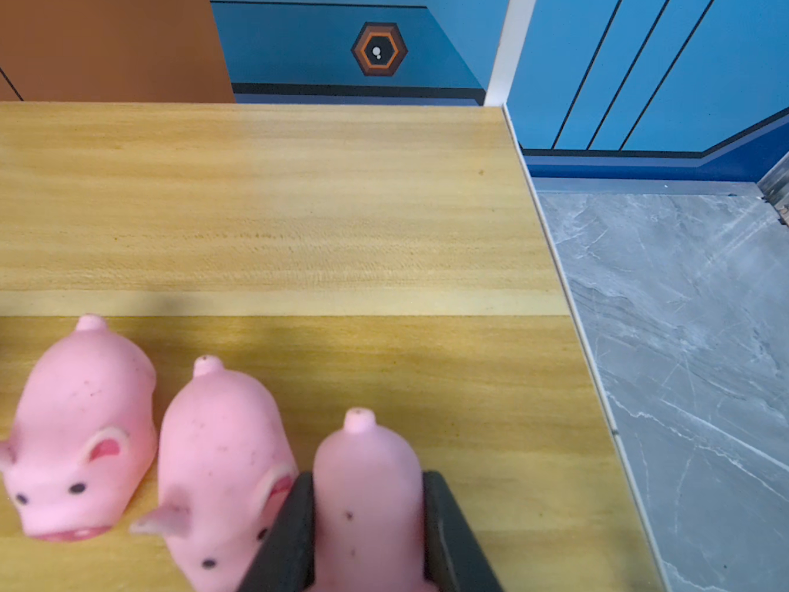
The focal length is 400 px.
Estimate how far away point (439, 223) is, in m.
0.164
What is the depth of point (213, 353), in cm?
13.0
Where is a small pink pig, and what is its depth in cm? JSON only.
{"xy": [74, 457], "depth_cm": 8.9}
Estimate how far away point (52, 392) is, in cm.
9.7
